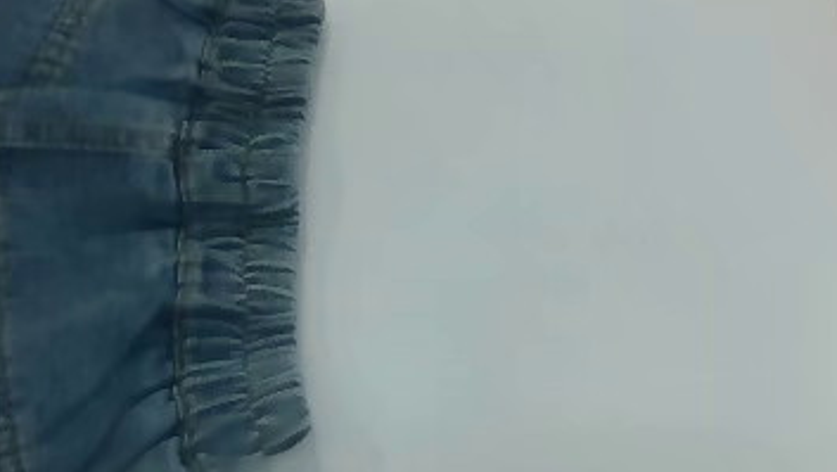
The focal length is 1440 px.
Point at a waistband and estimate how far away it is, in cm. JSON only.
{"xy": [240, 399], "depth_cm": 49.0}
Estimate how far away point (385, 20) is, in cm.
59.7
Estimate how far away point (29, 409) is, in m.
0.48
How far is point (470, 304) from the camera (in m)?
0.52
